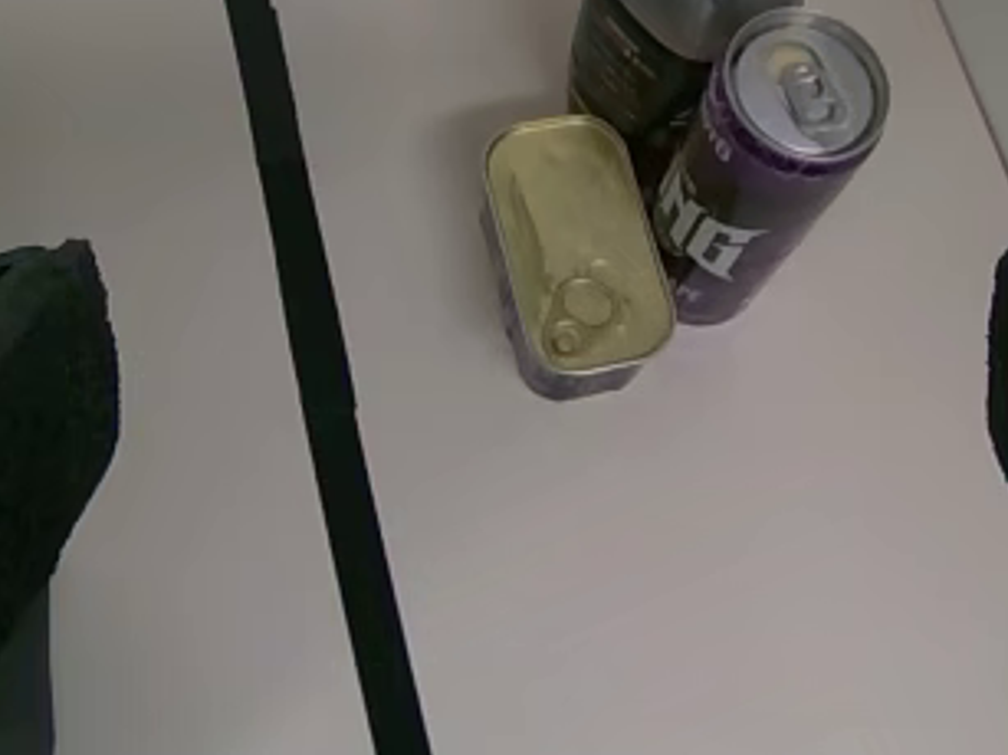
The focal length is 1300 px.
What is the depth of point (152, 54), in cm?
52.9
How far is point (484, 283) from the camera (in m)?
0.515
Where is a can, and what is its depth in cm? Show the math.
Pixel: (799, 96)
Opposite edges: (690, 135), (825, 203)
Size in the image = sqrt((825 - 690)**2 + (203 - 135)**2) = 151 px
Actual size ~ 4.9 cm
Depth = focal length * actual size / size in the image = 1300 * 4.9 / 151 = 42.2 cm
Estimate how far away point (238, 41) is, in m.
0.538
